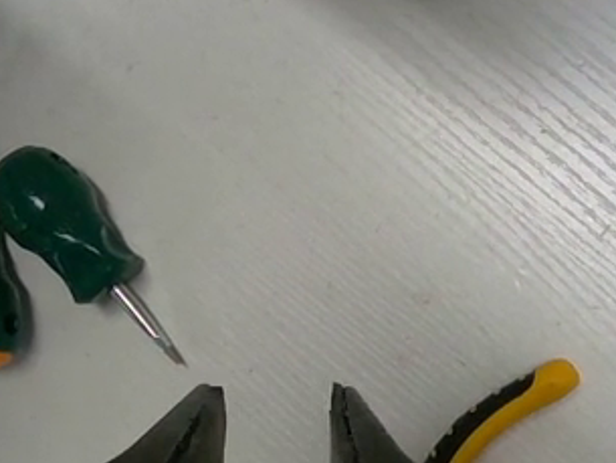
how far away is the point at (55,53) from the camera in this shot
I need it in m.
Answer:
The camera is 0.319 m from the point at (55,53).
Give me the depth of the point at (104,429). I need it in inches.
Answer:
Somewhere near 11.8 in.
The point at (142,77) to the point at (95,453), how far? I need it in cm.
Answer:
Around 14.5 cm, point to point.
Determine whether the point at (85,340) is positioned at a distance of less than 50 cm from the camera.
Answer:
yes
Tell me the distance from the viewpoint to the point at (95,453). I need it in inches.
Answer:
11.8 in, roughly.
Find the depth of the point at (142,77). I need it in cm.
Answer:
30.7 cm from the camera.
